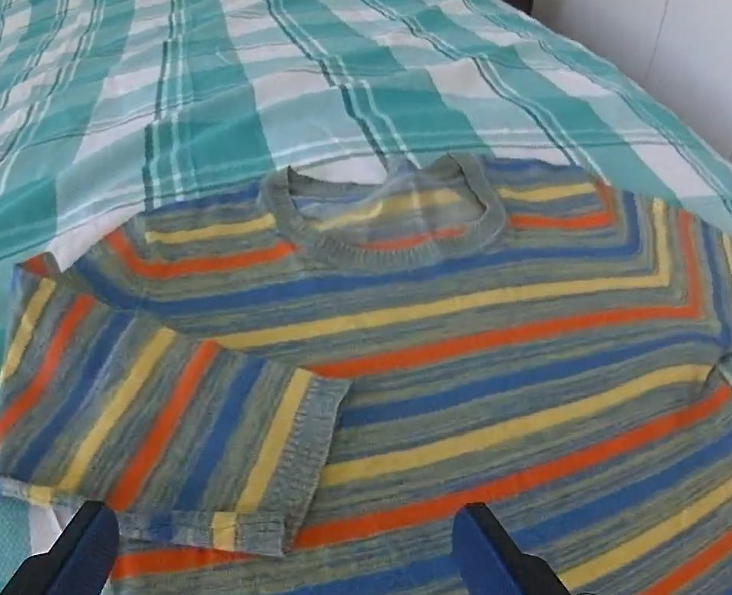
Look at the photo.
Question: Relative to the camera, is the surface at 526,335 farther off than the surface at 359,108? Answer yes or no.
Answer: No

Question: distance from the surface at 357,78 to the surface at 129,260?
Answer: 0.282 meters

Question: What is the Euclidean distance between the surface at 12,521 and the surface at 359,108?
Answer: 0.381 meters

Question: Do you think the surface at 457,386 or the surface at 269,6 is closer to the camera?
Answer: The surface at 457,386

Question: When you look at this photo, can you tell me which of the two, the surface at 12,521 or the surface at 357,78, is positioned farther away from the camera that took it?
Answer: The surface at 357,78

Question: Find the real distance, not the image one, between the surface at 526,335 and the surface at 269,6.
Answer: 0.733 meters

